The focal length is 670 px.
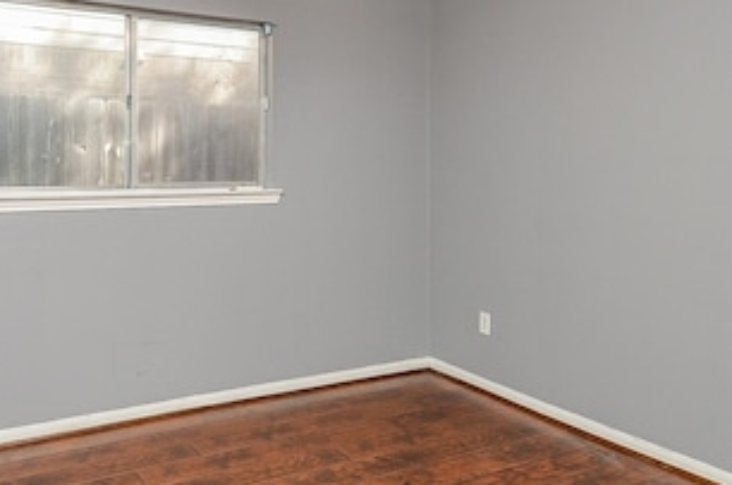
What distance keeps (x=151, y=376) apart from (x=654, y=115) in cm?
257

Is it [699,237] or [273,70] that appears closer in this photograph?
[699,237]

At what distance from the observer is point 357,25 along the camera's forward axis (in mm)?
3775

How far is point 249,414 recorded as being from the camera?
342cm

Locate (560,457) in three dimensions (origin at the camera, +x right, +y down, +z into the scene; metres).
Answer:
(0.81, 0.91, 3.16)

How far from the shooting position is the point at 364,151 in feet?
12.8

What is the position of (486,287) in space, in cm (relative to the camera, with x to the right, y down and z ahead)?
(63, 23, 389)

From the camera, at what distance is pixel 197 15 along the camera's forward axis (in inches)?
127

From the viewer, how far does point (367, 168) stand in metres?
3.91

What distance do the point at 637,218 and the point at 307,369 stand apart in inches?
71.5

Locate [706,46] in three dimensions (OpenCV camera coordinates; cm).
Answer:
(134, -80, 286)

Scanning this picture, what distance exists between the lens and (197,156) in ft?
11.0

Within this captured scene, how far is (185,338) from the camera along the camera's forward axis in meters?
3.33

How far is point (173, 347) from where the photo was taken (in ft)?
10.8

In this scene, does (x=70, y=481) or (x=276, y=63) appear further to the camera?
(x=276, y=63)

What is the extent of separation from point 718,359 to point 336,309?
5.92 ft

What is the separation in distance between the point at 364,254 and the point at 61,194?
175cm

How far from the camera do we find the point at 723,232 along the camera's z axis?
289 cm

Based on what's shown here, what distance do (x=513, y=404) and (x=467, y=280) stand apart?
0.70 meters

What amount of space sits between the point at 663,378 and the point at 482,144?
1.46m
